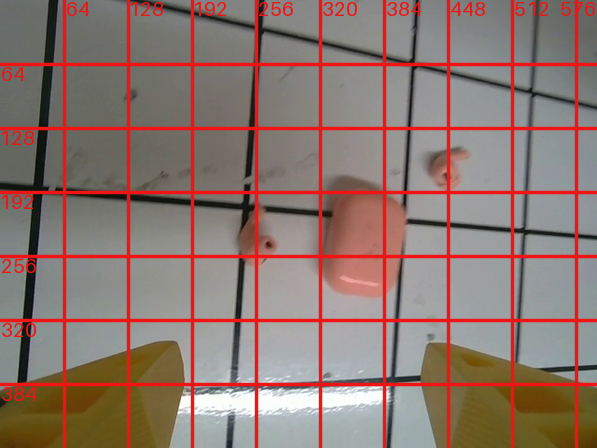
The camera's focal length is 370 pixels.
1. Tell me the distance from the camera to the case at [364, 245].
20.1 centimeters
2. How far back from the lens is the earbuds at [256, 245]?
18.9 centimeters
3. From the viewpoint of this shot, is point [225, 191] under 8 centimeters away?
no
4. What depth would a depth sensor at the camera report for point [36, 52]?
17.3 centimeters
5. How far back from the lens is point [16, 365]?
17.2 centimeters
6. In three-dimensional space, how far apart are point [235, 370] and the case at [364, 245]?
9.8 centimeters
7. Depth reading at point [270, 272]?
20.7 centimeters
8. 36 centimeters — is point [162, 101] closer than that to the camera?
yes
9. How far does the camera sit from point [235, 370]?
20.2 centimeters
